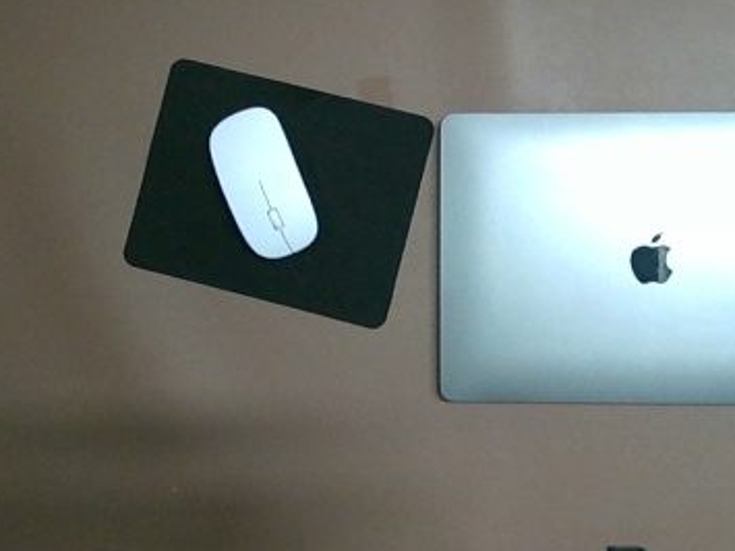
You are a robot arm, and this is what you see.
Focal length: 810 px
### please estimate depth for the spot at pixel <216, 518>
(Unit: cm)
62.0 cm

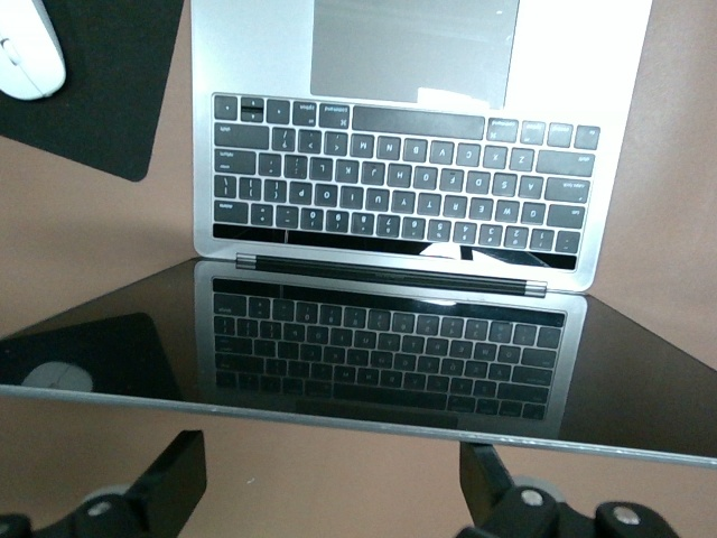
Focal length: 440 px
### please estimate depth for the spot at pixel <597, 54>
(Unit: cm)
28.8 cm

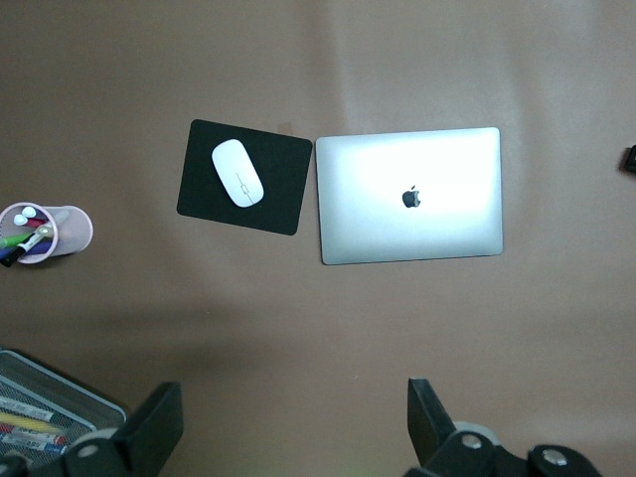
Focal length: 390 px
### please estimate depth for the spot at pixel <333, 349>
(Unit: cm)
66.5 cm

